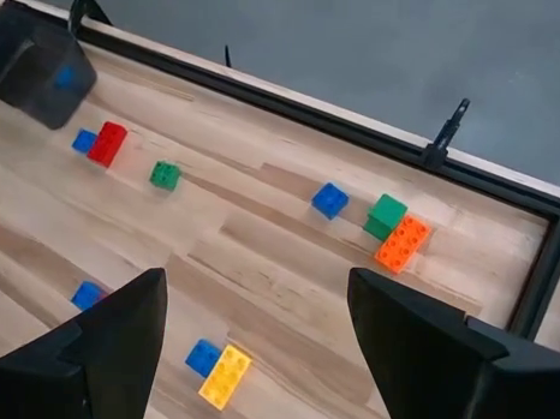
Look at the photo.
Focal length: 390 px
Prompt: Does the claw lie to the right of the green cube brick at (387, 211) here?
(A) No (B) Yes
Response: A

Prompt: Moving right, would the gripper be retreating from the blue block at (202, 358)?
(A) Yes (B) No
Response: A

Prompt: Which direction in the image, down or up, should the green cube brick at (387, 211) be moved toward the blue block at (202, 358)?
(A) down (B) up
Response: A

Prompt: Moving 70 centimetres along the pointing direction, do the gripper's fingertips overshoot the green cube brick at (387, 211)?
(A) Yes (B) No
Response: A

